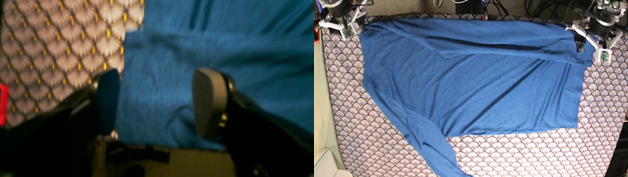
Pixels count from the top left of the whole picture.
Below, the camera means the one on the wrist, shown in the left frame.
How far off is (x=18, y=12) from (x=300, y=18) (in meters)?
0.357

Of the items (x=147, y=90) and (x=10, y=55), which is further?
(x=10, y=55)

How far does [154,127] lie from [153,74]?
61mm

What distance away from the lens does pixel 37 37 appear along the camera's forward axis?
22.7 centimetres

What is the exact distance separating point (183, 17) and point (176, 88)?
0.081 m

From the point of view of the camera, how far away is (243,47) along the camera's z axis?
166 mm

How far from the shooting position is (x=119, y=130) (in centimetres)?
19.5

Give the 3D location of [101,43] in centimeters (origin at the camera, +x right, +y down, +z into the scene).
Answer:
(-7.1, -5.7, 20.5)

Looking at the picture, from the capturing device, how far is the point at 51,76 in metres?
0.220

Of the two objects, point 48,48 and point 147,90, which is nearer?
point 147,90

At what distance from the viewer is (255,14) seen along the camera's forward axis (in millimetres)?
164

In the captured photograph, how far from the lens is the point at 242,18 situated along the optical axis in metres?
0.167

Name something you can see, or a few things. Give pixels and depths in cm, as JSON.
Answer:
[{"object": "red clamp", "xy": [2, 106], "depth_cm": 23.0}]

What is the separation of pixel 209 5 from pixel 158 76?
96 mm

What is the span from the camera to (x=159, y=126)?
7.24 inches

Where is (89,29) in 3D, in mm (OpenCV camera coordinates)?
(-88, -76, 209)

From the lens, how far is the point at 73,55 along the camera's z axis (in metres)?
0.214
